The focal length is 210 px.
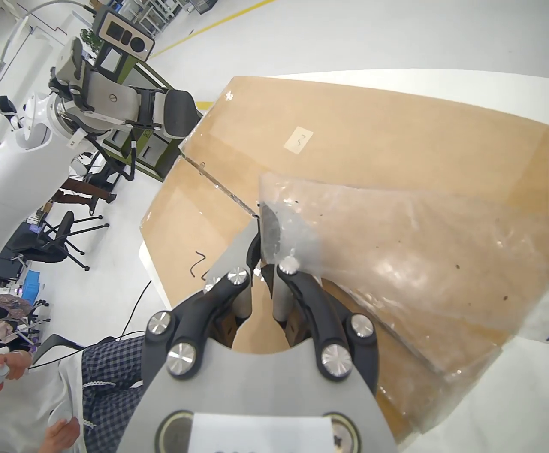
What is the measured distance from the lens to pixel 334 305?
0.079m

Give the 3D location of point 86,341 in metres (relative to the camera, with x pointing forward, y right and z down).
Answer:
(1.894, -1.699, 1.186)

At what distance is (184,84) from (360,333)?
10.879 feet

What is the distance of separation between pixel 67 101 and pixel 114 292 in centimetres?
224.0

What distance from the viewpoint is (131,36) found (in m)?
0.241

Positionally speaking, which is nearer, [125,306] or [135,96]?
[135,96]

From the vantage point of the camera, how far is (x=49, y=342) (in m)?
0.793

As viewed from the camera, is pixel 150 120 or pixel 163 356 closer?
pixel 163 356

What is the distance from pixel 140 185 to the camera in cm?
235.8

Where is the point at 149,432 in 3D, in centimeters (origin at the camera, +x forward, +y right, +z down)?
(4.5, -2.7, 5.0)

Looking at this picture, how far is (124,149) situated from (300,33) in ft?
5.594

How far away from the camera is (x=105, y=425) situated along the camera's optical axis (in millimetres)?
585

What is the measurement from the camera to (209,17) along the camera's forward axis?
2987 mm

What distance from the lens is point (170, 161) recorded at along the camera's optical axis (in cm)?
173.4

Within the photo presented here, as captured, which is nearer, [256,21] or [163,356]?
[163,356]

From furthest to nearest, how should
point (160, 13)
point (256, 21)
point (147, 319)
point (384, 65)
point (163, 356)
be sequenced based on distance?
1. point (160, 13)
2. point (256, 21)
3. point (147, 319)
4. point (384, 65)
5. point (163, 356)

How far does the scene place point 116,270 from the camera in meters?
2.026

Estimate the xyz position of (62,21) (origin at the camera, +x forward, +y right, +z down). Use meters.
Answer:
(3.731, -4.169, -4.147)

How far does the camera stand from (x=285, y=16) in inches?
71.84

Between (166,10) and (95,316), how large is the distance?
17.861 feet

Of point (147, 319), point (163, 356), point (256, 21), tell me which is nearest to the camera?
point (163, 356)

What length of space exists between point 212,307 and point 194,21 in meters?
4.834

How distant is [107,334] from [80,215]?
1983 mm
